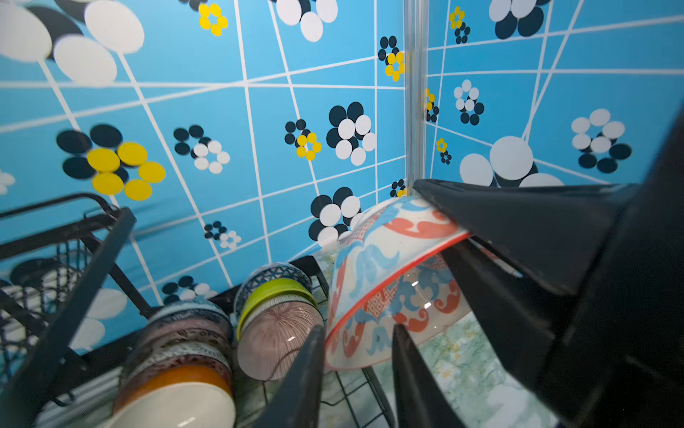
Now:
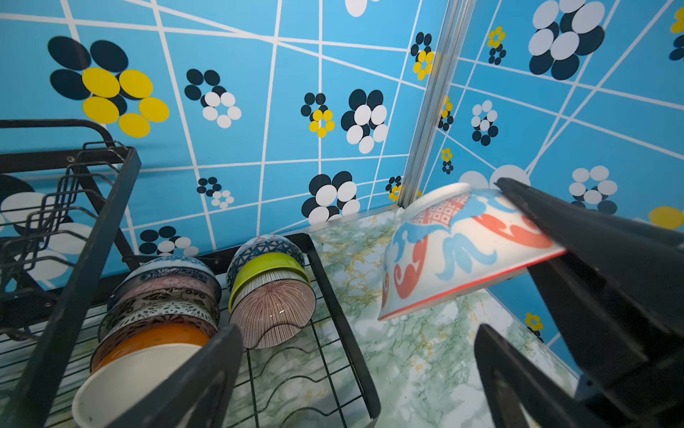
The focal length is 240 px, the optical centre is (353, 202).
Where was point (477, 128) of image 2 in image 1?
[463, 110]
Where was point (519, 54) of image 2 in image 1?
[483, 25]
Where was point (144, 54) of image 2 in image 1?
[134, 126]
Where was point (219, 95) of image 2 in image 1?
[206, 145]
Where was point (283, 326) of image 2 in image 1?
[297, 352]
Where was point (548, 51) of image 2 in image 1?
[510, 13]
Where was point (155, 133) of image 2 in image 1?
[156, 192]
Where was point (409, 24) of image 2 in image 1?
[370, 32]
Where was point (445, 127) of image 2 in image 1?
[433, 119]
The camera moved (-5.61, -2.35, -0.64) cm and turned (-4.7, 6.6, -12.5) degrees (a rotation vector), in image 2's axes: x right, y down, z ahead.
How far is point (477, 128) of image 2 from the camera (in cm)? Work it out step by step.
Same point in image 1: (463, 110)
Lens distortion: small, but non-square pixels can throw off triangulation
Estimated depth ≈ 50.5 cm
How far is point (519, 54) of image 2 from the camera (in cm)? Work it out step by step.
Same point in image 1: (483, 25)
Lens distortion: small, but non-square pixels can throw off triangulation
Estimated depth ≈ 41.3 cm
